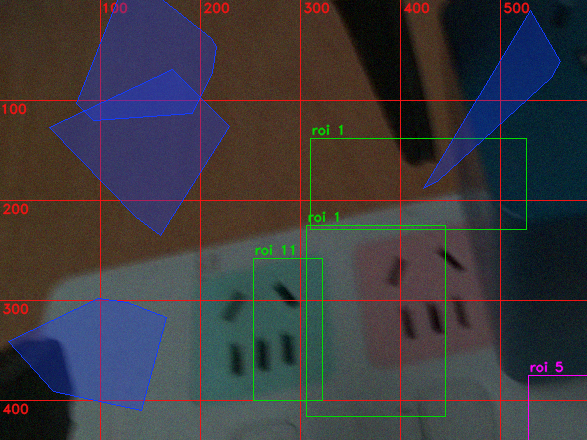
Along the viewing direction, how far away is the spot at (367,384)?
About 15.4 cm.

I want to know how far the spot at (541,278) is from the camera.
Somewhere near 10.9 cm.

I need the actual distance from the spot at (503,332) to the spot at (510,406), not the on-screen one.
About 2.3 cm.

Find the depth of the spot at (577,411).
Around 13.8 cm.

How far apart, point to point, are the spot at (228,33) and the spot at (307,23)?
Roughly 3.5 cm in a straight line.

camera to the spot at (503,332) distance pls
Somewhere near 12.8 cm.

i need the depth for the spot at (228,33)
The spot at (228,33) sits about 29.1 cm away.

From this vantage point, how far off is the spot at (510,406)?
Close to 14.2 cm.

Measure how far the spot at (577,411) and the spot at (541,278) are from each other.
Around 4.5 cm, point to point.

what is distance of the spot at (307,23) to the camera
I'd say 28.1 cm.

